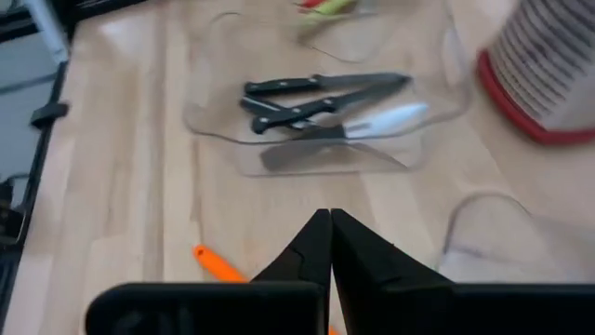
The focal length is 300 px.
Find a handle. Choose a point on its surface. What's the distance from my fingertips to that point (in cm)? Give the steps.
Where the fingertips would meet: pixel (328, 221), depth ~ 10.9 cm
Handle: pixel (298, 85), depth ~ 40.0 cm
Ahead = object depth - fingertip depth = 40.0 - 10.9 = 29.1 cm
Right of the fingertips ~ -1.1 cm
Down from the fingertips ~ -13.0 cm
Straight-line distance = sqrt(ahead**2 + right**2 + down**2) = sqrt(29.1**2 + (-1.1)**2 + (-13.0)**2) = 31.9 cm
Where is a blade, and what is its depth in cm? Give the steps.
Position in the image: (381, 125)
Edge pixels: (348, 136), (427, 108)
Size in the image = sqrt((427 - 348)**2 + (136 - 108)**2) = 84 px
Real size ~ 8.8 cm
Depth = focal length * real size / size in the image = 300 * 8.8 / 84 = 31.4 cm
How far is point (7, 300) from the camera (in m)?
0.349
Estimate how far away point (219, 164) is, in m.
0.386
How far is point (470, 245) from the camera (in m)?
0.292
